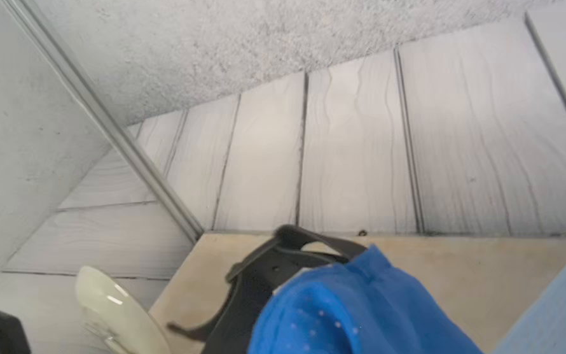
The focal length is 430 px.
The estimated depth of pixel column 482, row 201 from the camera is 20.9 inches.
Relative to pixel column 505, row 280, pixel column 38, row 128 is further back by 9.4 inches.
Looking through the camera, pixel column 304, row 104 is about 23.1 inches away.
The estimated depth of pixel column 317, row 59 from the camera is 21.5 inches.
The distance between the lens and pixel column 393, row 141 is 21.6 inches.
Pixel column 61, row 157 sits 28.8 inches from the camera.
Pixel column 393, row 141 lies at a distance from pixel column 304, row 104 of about 5.0 inches.
